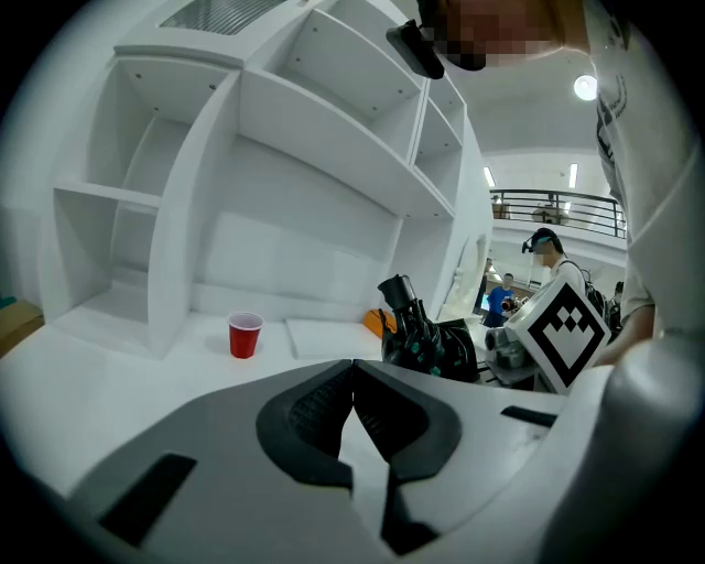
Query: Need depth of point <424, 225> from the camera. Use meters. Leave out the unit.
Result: 0.642
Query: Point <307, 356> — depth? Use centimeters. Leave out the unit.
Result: 37.2
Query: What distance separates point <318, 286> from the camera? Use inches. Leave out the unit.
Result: 23.4
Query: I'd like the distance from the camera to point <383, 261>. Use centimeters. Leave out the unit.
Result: 74.4
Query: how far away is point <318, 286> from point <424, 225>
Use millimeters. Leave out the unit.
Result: 494
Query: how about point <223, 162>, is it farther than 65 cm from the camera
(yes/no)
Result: No
